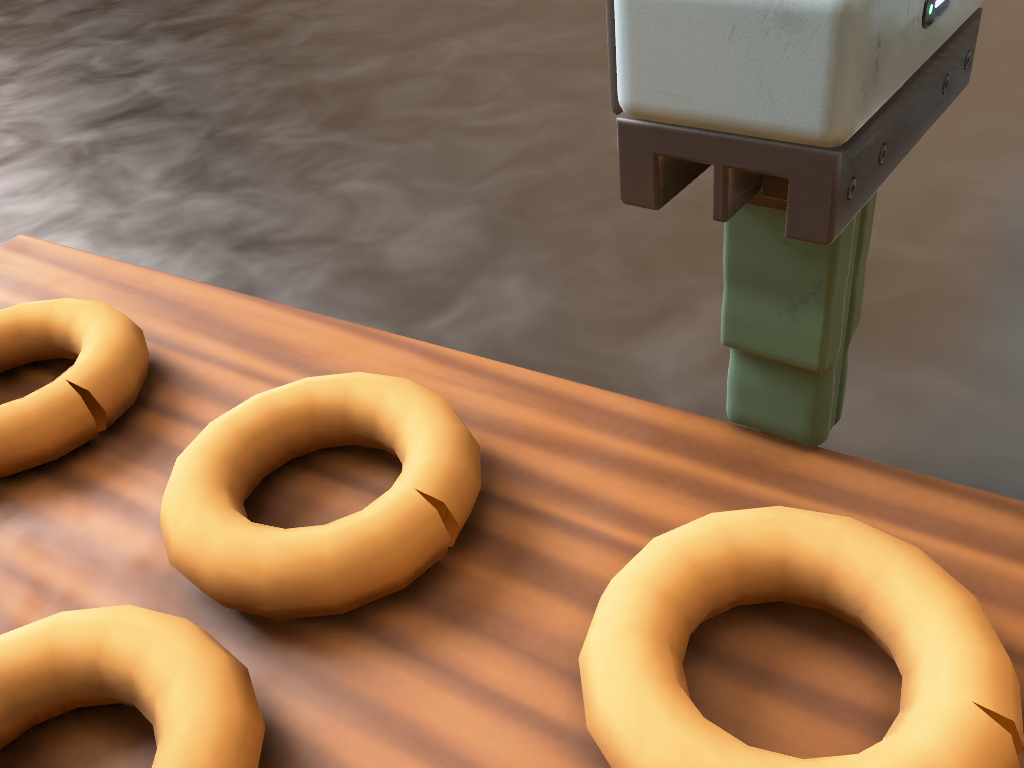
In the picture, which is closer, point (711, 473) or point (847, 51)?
point (847, 51)

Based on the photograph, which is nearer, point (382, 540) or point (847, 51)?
point (847, 51)

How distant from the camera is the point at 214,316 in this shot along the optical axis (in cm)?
36.3

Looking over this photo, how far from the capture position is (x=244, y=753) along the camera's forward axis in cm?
19.3

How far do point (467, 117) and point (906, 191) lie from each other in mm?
260

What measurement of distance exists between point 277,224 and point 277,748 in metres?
0.331

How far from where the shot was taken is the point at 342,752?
0.208 m

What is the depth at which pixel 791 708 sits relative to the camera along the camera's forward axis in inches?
8.07

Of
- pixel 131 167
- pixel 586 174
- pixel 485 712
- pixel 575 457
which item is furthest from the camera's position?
pixel 131 167

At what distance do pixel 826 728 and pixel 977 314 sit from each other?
221 millimetres

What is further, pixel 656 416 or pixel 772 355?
pixel 656 416

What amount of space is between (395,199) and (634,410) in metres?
0.253

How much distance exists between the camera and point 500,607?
0.236 m

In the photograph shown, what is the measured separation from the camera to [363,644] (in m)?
0.231

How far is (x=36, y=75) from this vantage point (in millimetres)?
751

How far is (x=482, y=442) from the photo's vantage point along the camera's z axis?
0.942 feet

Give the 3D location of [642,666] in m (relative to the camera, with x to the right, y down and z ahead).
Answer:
(0.026, 0.056, 0.192)

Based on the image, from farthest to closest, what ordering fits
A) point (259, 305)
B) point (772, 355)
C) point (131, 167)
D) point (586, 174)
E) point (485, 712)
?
point (131, 167), point (586, 174), point (259, 305), point (772, 355), point (485, 712)

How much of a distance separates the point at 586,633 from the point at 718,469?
6.6 centimetres

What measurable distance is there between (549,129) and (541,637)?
0.387m

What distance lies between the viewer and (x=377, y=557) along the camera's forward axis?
9.04 inches

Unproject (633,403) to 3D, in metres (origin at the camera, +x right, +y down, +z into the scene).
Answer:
(0.037, 0.006, 0.294)

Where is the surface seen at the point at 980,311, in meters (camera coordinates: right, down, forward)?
(0.178, -0.027, 0.366)
